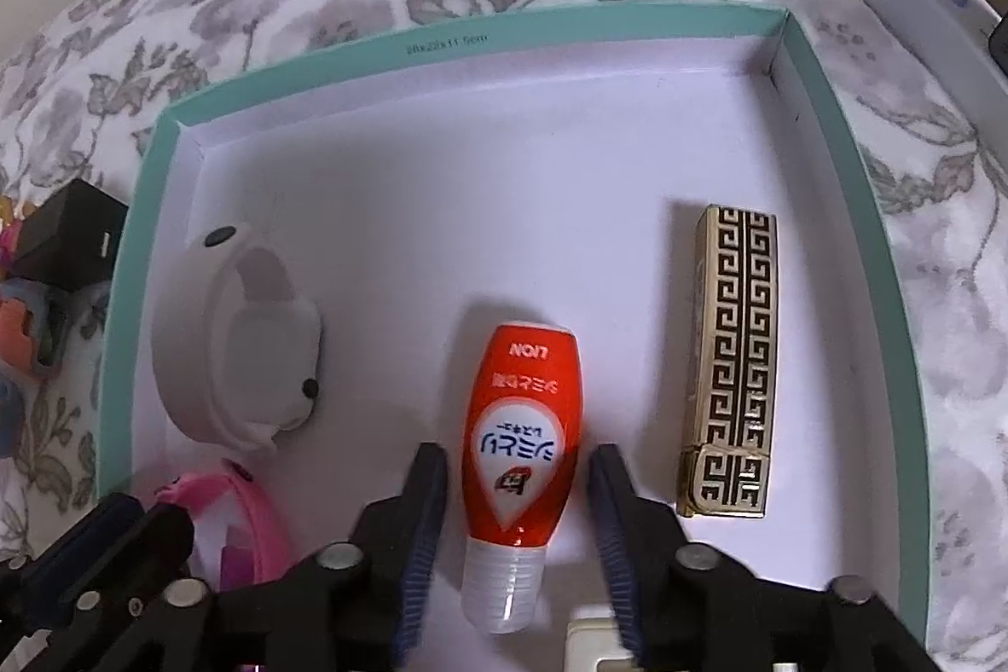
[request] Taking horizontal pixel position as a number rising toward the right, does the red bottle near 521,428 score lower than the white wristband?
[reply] no
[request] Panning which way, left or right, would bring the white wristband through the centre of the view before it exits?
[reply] left
